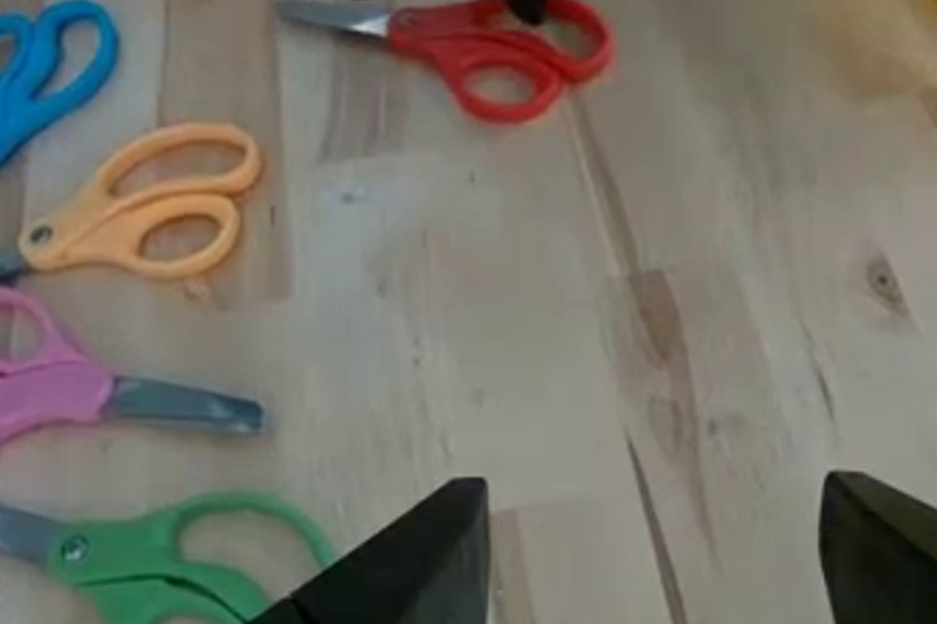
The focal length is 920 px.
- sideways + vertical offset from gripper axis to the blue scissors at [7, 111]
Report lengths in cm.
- Left by 20.9cm; up by 2.9cm
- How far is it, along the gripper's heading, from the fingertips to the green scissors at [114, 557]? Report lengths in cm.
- 10.9cm
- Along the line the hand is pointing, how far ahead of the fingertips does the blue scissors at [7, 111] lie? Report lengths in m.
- 0.224m
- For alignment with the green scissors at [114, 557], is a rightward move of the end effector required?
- No
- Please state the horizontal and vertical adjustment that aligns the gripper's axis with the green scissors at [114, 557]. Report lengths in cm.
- Left by 13.4cm; down by 7.4cm
